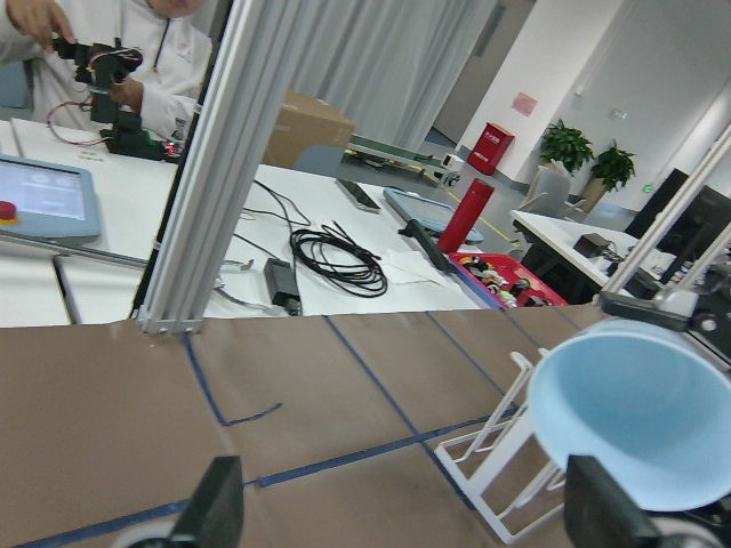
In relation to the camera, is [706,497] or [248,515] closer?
[706,497]

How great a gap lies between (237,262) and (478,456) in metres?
0.527

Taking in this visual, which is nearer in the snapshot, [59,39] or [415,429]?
[415,429]

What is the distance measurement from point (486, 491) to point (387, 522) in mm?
163

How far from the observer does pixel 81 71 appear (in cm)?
107.3

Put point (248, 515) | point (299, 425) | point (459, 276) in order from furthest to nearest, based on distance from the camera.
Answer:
1. point (459, 276)
2. point (299, 425)
3. point (248, 515)

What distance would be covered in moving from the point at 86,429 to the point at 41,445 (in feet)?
0.125

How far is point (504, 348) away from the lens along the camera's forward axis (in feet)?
3.254

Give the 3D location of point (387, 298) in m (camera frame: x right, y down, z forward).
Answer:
(0.041, 0.047, 1.117)

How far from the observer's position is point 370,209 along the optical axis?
1485 mm

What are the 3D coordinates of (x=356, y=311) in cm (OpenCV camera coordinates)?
(-2.2, 6.7, 101.9)

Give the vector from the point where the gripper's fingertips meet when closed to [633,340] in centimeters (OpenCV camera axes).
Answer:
(13.8, -2.1, 14.0)

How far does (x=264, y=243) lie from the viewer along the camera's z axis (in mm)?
1069

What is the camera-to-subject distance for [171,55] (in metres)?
1.429

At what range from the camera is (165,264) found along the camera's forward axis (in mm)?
561

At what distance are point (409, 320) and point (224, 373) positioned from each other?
1.274 feet

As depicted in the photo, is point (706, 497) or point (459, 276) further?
point (459, 276)

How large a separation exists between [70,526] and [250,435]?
0.615ft

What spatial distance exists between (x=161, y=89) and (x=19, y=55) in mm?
319

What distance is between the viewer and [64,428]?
471 mm

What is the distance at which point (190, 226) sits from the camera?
1.763ft

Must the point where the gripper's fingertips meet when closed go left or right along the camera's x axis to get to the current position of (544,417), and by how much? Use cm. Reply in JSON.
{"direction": "right", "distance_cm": 8.8}

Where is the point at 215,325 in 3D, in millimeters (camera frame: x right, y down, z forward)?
(-195, 63, 674)

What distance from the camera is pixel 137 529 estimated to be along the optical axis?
0.430 m

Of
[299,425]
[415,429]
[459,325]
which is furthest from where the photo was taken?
[459,325]

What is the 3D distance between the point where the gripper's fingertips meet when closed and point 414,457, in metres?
0.513

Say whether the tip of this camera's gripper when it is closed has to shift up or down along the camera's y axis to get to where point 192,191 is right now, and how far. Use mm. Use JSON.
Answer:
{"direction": "up", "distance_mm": 140}
